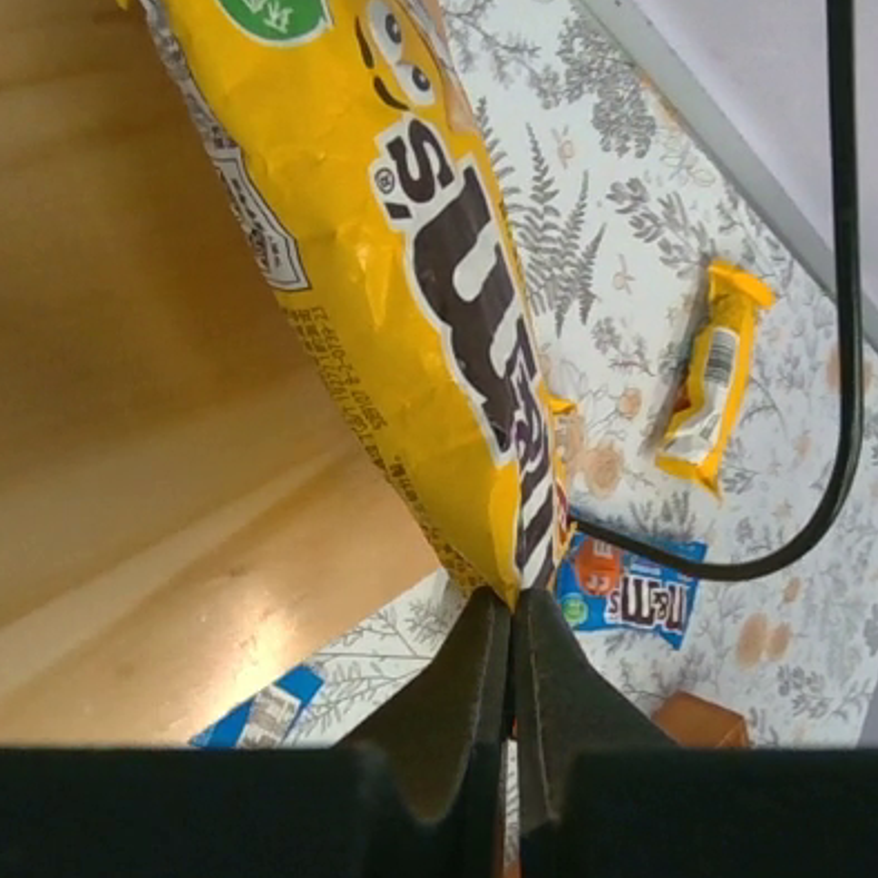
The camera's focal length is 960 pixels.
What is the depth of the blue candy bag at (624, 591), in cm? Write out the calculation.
True span ≈ 3.8 cm
Edges: (613, 627), (636, 558)
Apparent span = sqrt((636 - 613)^2 + (627 - 558)^2) = 73 px
Distance = focal length * true span / apparent span = 960 * 3.8 / 73 = 50.0 cm
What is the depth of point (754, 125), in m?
0.53
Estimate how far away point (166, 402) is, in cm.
15.1
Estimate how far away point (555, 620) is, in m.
0.12
